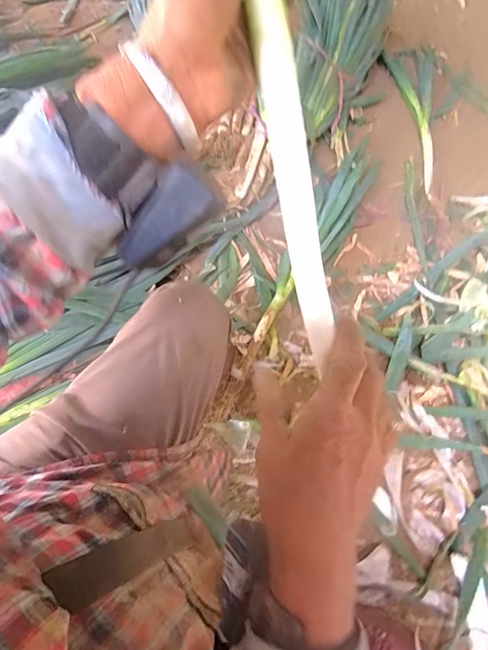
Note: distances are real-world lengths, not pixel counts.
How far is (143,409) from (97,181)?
27.1 cm

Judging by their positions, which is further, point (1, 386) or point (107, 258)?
point (107, 258)

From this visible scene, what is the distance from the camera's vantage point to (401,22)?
1794 mm

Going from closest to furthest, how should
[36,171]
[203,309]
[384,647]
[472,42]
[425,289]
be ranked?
[36,171], [203,309], [384,647], [425,289], [472,42]

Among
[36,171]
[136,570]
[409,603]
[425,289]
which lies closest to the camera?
[36,171]

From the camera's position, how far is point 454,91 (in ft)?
4.73

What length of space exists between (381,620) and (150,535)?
1.710 ft

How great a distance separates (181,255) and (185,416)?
63.9cm

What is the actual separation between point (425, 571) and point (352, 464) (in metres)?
0.65

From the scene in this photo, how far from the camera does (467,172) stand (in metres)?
1.27

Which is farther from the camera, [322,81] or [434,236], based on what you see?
[322,81]

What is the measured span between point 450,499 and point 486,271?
57.5cm

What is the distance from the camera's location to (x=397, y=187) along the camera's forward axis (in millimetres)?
1199

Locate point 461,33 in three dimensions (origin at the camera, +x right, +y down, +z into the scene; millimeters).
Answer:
(1036, -1385, 1864)

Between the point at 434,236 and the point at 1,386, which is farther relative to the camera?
the point at 434,236

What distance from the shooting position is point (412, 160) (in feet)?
3.98

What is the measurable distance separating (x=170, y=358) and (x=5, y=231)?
0.25m

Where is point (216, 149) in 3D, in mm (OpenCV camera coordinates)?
(-82, -526, 1176)

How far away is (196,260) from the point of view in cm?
102.9

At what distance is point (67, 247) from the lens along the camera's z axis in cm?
23.2

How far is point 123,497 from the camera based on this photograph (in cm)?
36.4

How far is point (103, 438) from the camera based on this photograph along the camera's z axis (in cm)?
41.1

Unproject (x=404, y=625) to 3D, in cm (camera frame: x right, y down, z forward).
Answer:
(26.6, 49.7, 64.8)
